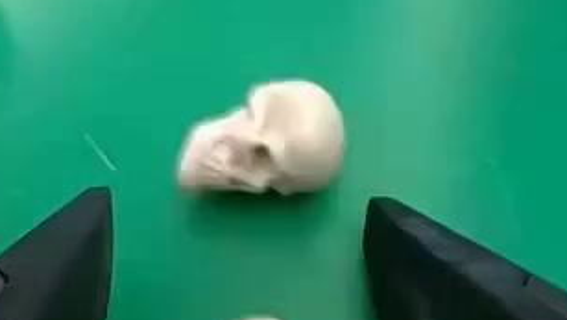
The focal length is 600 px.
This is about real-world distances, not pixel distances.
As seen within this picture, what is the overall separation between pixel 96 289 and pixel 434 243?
0.05 metres

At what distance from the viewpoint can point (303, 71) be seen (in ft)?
0.50

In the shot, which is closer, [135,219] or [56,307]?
[56,307]

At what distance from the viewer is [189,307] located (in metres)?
0.11

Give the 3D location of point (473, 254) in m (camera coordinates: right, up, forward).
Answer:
(0.025, -0.012, 0.087)

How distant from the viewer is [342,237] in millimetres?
124

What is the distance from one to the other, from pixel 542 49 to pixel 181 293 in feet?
0.34

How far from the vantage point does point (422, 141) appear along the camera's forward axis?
0.14 meters

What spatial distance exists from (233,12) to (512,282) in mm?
112

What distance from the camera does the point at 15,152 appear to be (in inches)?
5.37

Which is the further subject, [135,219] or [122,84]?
[122,84]

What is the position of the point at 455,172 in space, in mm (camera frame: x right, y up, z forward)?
(35, -2, 133)

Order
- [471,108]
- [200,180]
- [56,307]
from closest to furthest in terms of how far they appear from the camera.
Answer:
[56,307]
[200,180]
[471,108]

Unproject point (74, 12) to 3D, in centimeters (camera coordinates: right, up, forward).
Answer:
(-6.1, 4.3, 16.7)

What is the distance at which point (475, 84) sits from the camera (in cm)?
14.9

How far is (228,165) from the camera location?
0.12 m

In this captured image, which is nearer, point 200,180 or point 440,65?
point 200,180

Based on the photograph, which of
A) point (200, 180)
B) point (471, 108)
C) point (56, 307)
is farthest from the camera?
point (471, 108)

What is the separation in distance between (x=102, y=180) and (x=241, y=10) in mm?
65

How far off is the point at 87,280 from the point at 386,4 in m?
0.12

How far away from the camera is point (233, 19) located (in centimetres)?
16.4

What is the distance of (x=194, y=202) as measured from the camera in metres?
0.13
